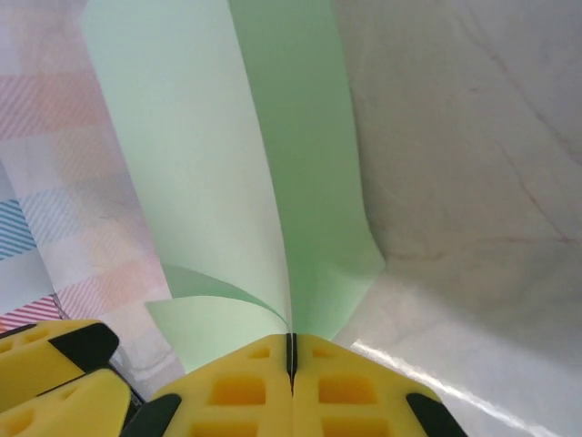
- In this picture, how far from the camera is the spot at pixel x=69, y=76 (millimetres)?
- about 216 mm
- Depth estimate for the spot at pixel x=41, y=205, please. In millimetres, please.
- about 419 mm
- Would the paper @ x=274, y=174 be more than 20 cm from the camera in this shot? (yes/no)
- no
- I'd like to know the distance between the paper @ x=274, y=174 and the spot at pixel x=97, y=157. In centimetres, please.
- about 17.1 cm
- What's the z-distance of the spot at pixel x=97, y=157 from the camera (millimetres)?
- about 230 mm
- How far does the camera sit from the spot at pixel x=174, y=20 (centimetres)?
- about 11.8 cm
